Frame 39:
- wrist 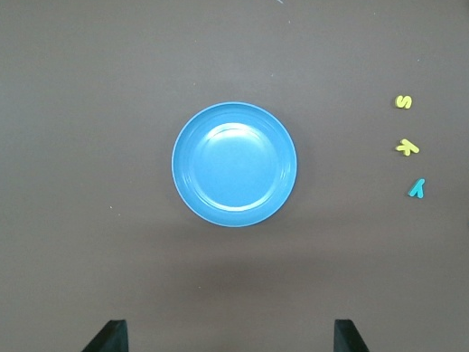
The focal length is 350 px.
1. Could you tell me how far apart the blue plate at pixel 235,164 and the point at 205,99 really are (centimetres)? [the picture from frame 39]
11.5 cm
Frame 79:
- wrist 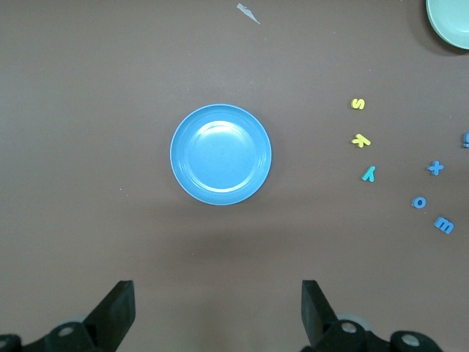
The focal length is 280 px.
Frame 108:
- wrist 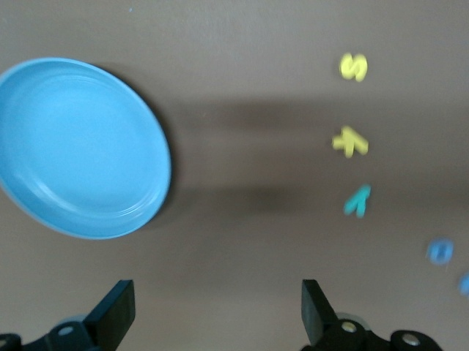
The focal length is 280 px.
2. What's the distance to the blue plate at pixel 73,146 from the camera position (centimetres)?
31.0 cm
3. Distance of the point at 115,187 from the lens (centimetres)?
32.5 cm
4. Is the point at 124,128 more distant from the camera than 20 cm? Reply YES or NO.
YES
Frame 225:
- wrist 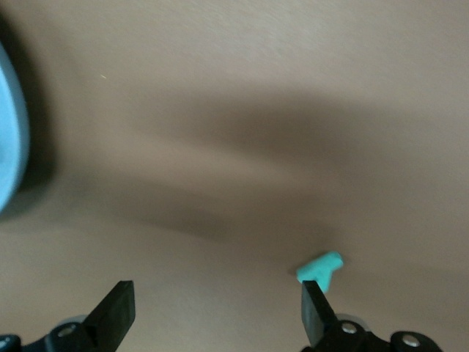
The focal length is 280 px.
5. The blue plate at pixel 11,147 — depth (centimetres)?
18.8 cm
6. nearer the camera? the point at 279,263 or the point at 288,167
the point at 288,167
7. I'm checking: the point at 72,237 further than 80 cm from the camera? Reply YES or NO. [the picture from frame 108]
NO
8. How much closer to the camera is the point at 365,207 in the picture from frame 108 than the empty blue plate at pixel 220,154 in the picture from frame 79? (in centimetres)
24.4 cm
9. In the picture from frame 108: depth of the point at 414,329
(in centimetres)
39.1 cm
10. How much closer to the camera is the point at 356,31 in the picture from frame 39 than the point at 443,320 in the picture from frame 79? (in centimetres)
8.4 cm
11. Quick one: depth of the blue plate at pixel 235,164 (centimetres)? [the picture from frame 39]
57.4 cm
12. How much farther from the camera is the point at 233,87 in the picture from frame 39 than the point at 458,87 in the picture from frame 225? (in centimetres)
41.4 cm
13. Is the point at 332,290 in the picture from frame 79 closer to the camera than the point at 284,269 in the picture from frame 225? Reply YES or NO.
NO
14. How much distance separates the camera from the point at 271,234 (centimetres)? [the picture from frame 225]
20.4 cm
